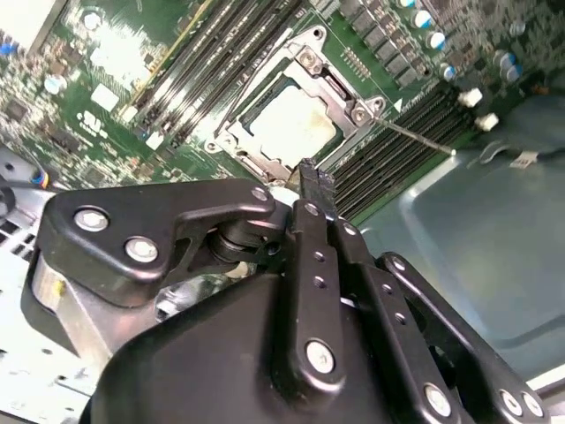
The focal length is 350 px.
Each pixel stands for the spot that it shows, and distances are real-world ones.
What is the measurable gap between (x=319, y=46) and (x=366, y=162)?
0.264ft

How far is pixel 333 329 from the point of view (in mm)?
70

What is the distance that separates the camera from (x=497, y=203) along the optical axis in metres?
0.191

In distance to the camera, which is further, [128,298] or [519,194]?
[519,194]

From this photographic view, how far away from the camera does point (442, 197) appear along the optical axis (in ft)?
0.738

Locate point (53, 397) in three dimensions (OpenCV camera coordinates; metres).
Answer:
(-0.159, 0.130, 0.241)

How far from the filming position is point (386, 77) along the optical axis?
208 mm

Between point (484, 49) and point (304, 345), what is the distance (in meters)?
0.213

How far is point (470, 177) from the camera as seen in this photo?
0.218m

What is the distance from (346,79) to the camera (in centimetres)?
20.7

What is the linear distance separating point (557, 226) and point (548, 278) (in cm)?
2.7

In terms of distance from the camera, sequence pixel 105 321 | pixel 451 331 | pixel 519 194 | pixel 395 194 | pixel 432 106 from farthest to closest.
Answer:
pixel 395 194 > pixel 432 106 > pixel 519 194 > pixel 451 331 > pixel 105 321

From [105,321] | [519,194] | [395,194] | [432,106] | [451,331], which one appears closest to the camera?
[105,321]

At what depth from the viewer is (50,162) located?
0.235 m

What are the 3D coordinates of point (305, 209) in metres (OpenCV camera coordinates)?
(0.008, 0.000, 0.116)

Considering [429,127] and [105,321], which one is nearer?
[105,321]

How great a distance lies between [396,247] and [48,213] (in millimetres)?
198

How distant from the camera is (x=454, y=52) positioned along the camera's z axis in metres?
0.201

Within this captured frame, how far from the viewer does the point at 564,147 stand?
176mm

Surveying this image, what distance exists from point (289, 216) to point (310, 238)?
2.0cm

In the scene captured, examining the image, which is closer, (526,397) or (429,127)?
(526,397)

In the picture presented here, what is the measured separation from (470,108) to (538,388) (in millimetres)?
150

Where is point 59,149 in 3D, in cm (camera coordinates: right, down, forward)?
(-14.7, -4.0, 23.0)
